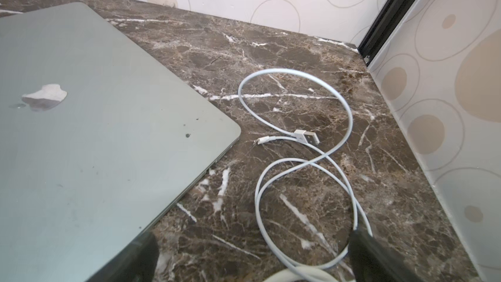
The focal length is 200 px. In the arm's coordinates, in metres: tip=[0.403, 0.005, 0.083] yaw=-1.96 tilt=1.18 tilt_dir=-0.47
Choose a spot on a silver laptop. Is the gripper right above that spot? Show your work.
Silver laptop: pixel (78, 121)
Spot straight below the gripper: (235, 266)
Gap right in the picture ≈ -0.148 m
Gap up in the picture ≈ 0.093 m
Picture right, in the arm's axes = (cos(yaw), sin(yaw)) = (cos(-1.96), sin(-1.96)) = (-0.379, -0.925)
Picture up, in the arm's axes = (-sin(yaw), cos(yaw)) = (0.925, -0.379)
Move = gap right × picture right + gap up × picture up = -0.148 × (-0.379, -0.925) + 0.093 × (0.925, -0.379) = (0.142, 0.102) m
New position = tip + move = (0.403, 0.005) + (0.142, 0.102) = (0.545, 0.107) m
Length of the move = √(0.142² + 0.102²) = 0.175 m
Lined up (within 0.02 m)? 0.175 ≥ 0.02, so no
